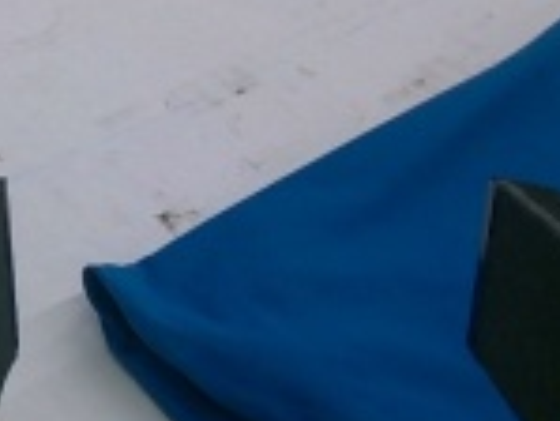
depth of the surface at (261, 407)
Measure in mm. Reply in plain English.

Roughly 187 mm.

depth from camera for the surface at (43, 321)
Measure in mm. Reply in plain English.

It's 207 mm away.

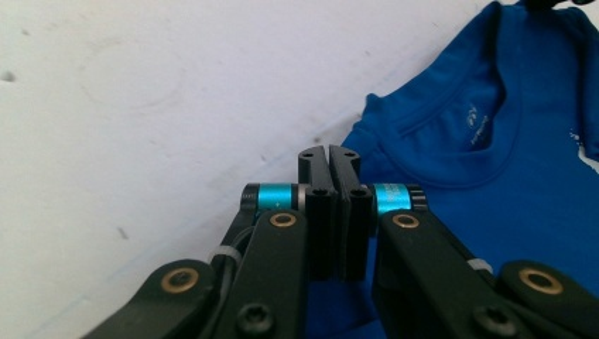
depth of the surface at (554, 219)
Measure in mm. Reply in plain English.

Roughly 152 mm.

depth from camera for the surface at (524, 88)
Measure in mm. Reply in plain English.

It's 198 mm away.

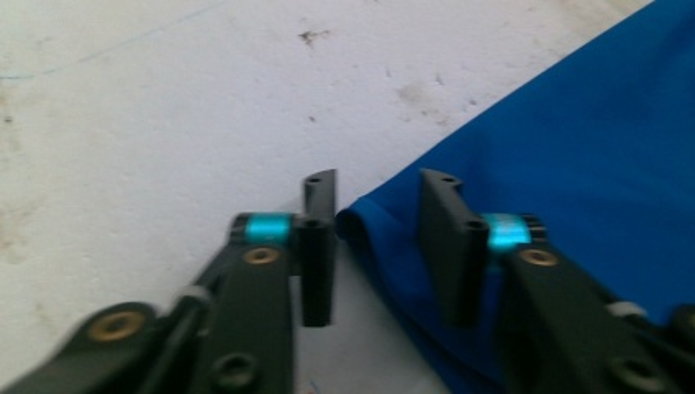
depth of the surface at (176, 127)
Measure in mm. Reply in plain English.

Roughly 128 mm.

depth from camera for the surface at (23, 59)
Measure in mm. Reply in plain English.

It's 138 mm away.

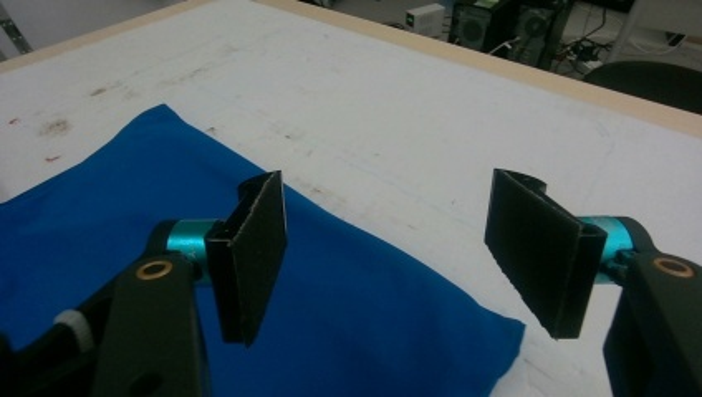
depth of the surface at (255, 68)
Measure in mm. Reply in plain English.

Roughly 416 mm.

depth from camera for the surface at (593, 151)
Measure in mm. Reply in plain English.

It's 293 mm away.

